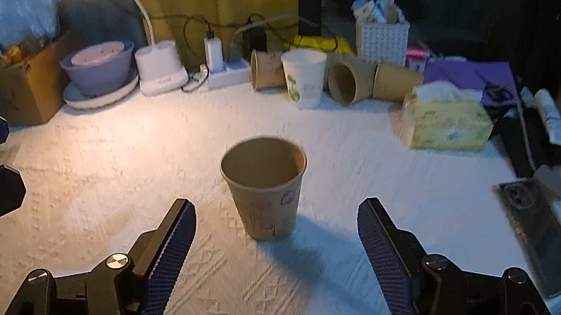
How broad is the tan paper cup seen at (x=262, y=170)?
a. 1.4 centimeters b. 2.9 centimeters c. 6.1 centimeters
c
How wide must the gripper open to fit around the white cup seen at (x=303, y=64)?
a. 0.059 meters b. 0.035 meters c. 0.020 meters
a
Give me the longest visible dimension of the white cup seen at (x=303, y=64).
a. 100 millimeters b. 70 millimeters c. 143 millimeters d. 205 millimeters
a
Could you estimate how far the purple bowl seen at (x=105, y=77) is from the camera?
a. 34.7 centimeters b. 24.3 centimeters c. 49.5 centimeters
c
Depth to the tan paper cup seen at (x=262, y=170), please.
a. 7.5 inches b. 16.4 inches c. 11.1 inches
c
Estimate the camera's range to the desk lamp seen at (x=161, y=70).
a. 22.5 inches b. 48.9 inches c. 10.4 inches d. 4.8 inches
a
